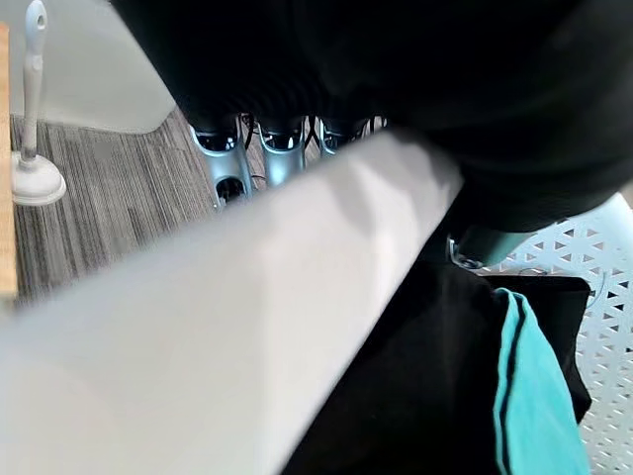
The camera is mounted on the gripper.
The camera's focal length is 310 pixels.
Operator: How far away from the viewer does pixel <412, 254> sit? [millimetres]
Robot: It's about 66 millimetres away.
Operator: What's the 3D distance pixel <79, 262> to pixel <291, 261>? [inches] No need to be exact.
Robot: Approximately 32 inches.
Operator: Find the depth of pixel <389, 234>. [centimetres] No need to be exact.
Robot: Roughly 6 centimetres from the viewpoint.
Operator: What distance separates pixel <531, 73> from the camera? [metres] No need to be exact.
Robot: I'd estimate 0.04 metres.
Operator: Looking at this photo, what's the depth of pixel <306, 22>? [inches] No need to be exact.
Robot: The camera is 2 inches from pixel <306, 22>.
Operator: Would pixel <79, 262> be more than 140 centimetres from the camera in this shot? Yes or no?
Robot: No
